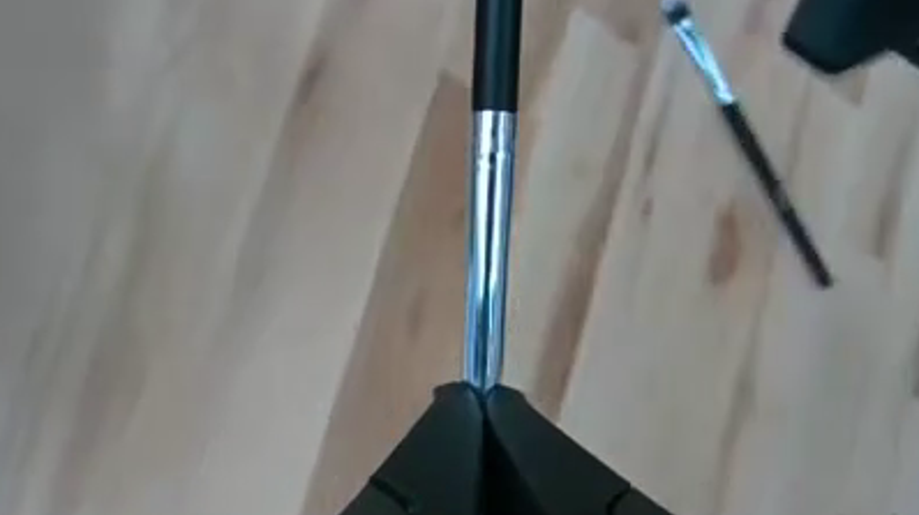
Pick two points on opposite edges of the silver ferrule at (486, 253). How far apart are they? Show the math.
Actual size ≈ 3.8 cm
Opposite edges: (479, 386), (495, 112)
Size in the image = √((495 − 479)² + (386 − 112)²) = 274 px
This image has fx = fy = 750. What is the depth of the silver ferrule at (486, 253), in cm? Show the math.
Distance = focal length × actual size ÷ size in the image = 750 × 3.8 ÷ 274 = 10.4 cm
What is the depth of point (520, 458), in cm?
8.1
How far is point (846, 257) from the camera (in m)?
0.359
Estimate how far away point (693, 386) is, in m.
0.310
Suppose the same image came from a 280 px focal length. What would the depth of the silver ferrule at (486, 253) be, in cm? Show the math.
Distance = focal length × actual size ÷ size in the image = 280 × 3.8 ÷ 274 = 3.9 cm
